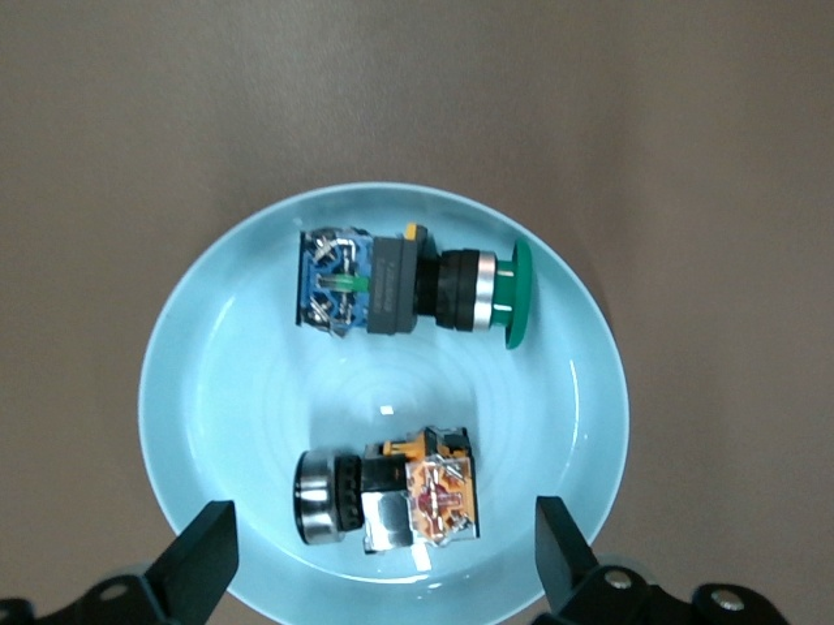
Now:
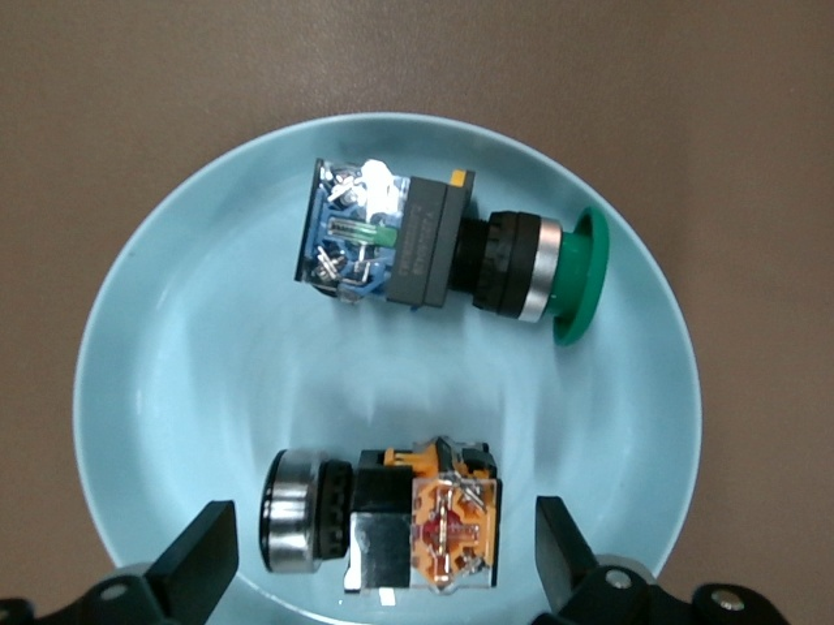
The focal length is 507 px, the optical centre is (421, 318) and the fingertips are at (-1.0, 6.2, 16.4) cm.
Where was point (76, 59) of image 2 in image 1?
[99, 159]
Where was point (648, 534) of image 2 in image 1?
[598, 487]
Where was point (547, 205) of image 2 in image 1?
[488, 236]
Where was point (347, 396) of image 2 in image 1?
[350, 403]
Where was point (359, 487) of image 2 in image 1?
[366, 474]
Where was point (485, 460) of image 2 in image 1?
[462, 442]
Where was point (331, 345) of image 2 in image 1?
[332, 365]
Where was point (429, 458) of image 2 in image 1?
[418, 446]
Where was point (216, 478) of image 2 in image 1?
[256, 478]
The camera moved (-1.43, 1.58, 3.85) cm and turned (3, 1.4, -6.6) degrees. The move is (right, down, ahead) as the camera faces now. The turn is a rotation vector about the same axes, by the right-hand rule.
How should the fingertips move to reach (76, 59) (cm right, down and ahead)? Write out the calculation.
In image 1: (99, 159)
Lens distortion: small
With the camera's turn undone = (99, 159) rotated by (-3, -1.4, 6.6) degrees = (106, 149)
Parallax in y = 149 − 59 = 90 px
Pixels from centre = 149 − 318 = -169 px
Depth = (focal length × move down − pixels from centre × move ahead) ÷ parallax = (507 × 1.58 − (-169) × 3.85) ÷ 90 = (801.06 − (-650.65)) ÷ 90 = 1451.71 ÷ 90 = 16.1 cm
Right of the camera ≈ -11.1 cm
Down from the camera ≈ -8.3 cm
Offset = (right, down, depth) − fingertips = (-11.1, -8.3, 16.1) − (-1.0, 6.2, 16.4) = (-10.1, -14.5, -0.3) cm
Is that point where the fingertips would close? no
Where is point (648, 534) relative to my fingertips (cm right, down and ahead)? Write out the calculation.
In image 1: (598, 487)
Lens distortion: small
With the camera's turn undone = (598, 487) rotated by (-3, -1.4, 6.6) degrees = (565, 534)
Parallax in x = 565 − 648 = -83 px
Pixels from centre = 565 − 421 = 144 px
Depth = (focal length × move right − pixels from centre × move ahead) ÷ parallax = (507 × (-1.43) − 144 × 3.85) ÷ (-83) = (-725.01 − 554.4) ÷ (-83) = -1279.41 ÷ (-83) = 15.4 cm
Right of the camera ≈ 7.0 cm
Down from the camera ≈ 6.7 cm
Offset = (right, down, depth) − fingertips = (7.0, 6.7, 15.4) − (-1.0, 6.2, 16.4) = (8.0, 0.5, -1.0) cm
Is that point where the fingertips would close? no
